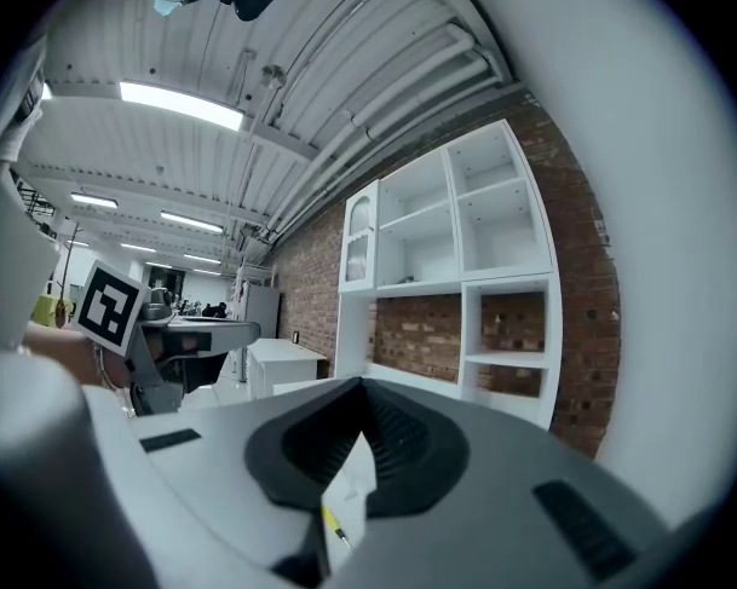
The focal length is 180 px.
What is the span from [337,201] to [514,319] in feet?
6.60

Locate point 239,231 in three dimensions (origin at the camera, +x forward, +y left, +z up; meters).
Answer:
(3.447, 2.878, 1.393)

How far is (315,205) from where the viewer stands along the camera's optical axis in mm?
2259

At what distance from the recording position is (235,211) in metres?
2.57

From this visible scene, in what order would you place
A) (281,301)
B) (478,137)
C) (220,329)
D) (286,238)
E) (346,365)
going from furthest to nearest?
(286,238), (281,301), (346,365), (478,137), (220,329)

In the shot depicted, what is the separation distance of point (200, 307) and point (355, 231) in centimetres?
611.5

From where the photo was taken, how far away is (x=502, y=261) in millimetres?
689

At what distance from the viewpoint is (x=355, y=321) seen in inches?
45.47

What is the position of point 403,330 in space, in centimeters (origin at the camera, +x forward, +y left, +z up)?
(110.4, -21.5, -22.4)

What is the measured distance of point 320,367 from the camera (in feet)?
5.56

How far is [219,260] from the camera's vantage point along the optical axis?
4.41 m

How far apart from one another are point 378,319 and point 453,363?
580 millimetres

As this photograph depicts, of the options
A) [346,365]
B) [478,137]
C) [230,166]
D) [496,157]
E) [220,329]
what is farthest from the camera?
[230,166]

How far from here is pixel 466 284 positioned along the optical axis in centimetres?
57.6

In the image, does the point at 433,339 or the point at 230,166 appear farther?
the point at 230,166

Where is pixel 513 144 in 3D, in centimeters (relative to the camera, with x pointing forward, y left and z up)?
(46.8, -55.7, 57.3)

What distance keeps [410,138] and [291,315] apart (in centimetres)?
246.3

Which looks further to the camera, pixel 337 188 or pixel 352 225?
pixel 337 188

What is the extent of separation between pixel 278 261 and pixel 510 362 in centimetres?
359.0

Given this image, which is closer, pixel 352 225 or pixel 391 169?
pixel 352 225

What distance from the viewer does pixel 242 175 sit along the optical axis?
1.94 metres

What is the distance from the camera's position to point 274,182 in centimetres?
213.3

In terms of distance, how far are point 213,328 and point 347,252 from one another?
3.217 feet
